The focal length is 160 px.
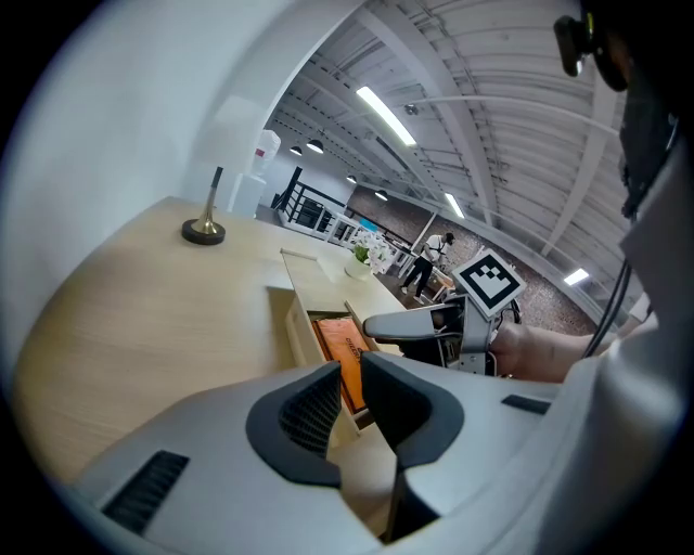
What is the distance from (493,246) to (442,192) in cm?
201.5

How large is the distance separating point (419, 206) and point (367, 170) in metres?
2.183

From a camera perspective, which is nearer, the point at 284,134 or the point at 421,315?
the point at 421,315

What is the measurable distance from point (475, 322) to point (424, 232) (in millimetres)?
5322

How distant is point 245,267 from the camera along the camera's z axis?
0.389 meters

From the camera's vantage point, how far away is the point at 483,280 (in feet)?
0.492

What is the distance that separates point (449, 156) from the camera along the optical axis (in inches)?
96.16

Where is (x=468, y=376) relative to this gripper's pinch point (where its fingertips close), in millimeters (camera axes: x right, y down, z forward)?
(50, -4, -48)

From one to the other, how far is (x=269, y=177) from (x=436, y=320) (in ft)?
19.099

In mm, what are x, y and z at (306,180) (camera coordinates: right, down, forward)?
(-1421, -3204, 4920)

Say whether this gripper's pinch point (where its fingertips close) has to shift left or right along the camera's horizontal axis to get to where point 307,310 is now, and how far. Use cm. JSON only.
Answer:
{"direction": "left", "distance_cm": 7.9}

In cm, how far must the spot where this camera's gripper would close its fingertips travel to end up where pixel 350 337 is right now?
15.3

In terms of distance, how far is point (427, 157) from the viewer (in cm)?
293.3

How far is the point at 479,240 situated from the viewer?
12.291 ft

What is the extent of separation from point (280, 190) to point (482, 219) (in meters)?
6.190

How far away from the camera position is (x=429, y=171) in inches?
136.00

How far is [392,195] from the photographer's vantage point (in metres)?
5.336

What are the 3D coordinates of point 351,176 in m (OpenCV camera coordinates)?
(0.100, -3.387, 5.022)

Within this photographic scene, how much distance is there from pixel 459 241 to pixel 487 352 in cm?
509.8

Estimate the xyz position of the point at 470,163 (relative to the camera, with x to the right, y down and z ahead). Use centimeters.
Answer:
(197.2, -184.6, 198.3)

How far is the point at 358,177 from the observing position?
5317mm

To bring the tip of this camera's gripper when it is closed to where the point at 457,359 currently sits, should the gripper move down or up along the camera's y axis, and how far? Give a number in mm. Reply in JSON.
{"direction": "down", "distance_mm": 41}

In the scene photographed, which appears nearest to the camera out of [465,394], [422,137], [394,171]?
[465,394]

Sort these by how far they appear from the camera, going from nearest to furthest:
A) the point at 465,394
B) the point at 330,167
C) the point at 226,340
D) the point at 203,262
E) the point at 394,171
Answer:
1. the point at 465,394
2. the point at 226,340
3. the point at 203,262
4. the point at 394,171
5. the point at 330,167

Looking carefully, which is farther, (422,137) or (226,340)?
(422,137)

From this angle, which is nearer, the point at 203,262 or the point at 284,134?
the point at 203,262

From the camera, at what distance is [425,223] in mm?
4750
